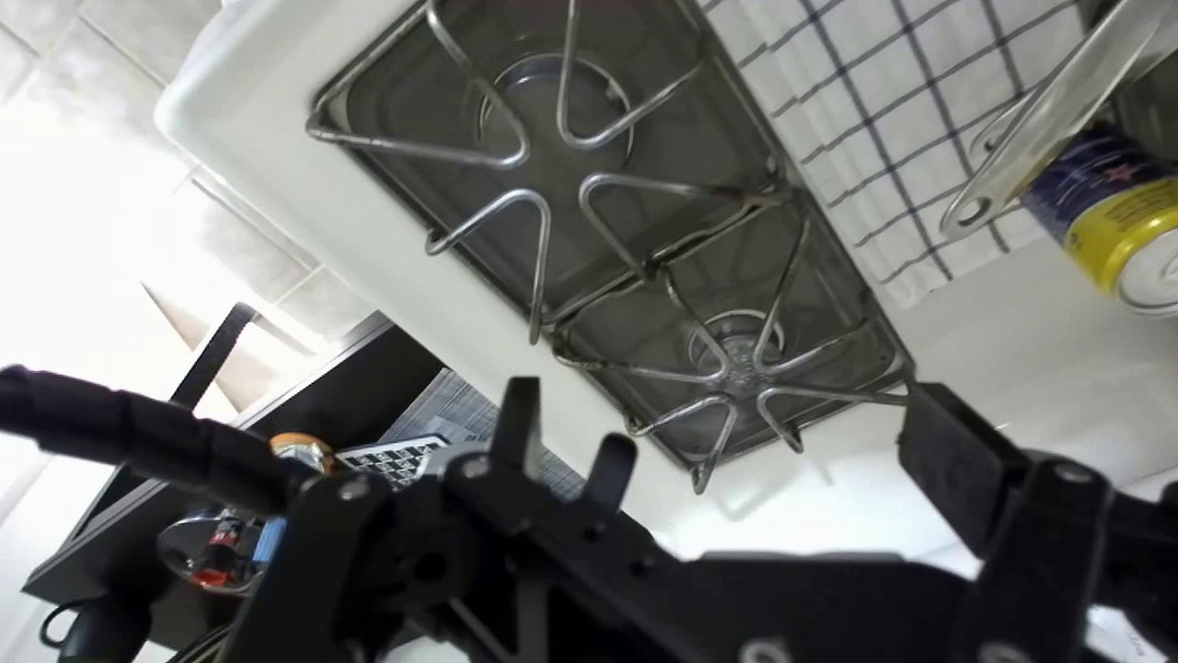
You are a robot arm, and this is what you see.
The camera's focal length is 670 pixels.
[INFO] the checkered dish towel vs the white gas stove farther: white gas stove
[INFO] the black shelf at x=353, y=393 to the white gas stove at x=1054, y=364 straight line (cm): 69.1
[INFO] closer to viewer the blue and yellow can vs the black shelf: blue and yellow can
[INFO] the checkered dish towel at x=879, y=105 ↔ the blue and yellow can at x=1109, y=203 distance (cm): 13.2
